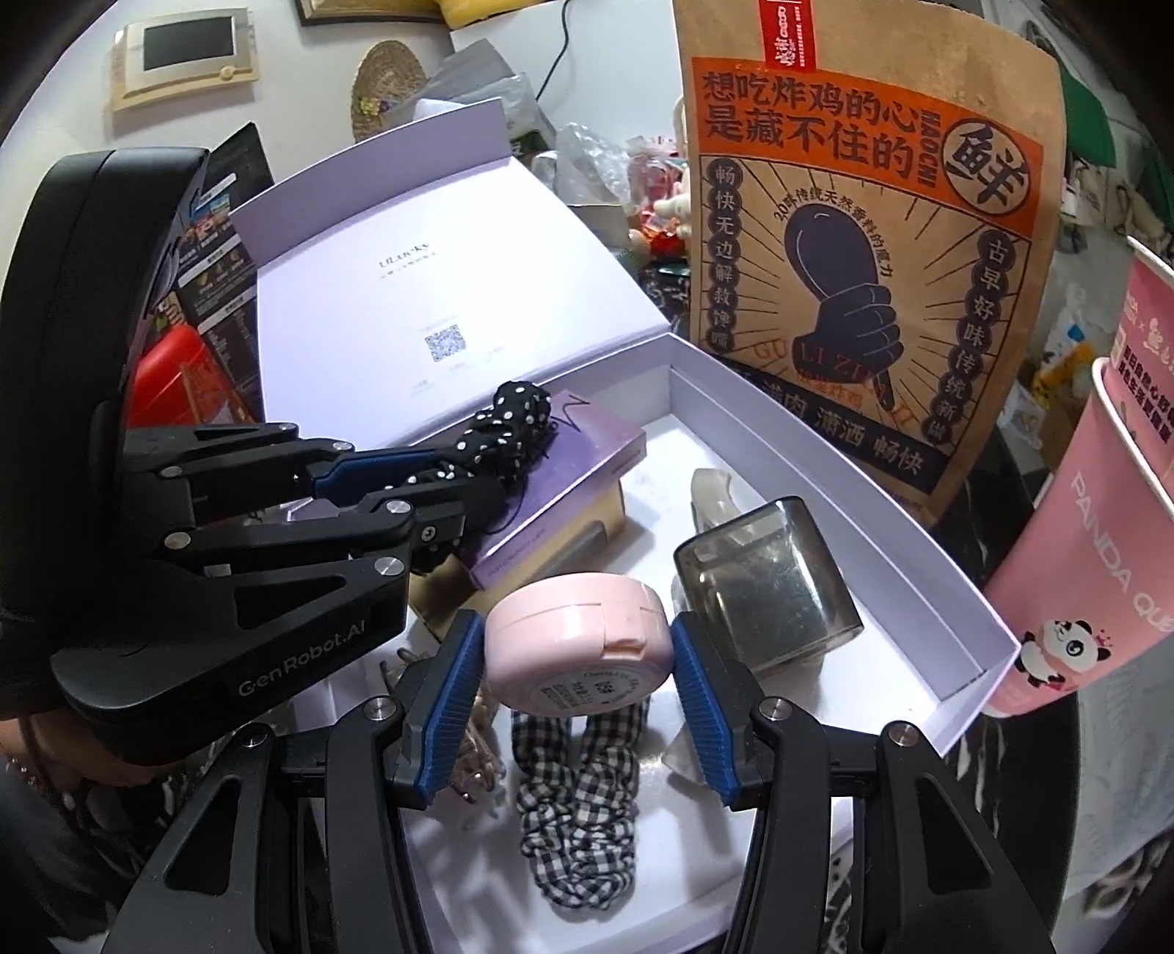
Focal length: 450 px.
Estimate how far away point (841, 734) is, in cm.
6.8
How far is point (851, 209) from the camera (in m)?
0.119
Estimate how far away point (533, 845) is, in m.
0.113
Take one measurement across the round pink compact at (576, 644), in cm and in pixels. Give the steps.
Physical size ≈ 4.4 cm
Opposite edges: (484, 653), (670, 636)
Size in the image = √((670 - 484)² + (653 - 636)²) = 187 px
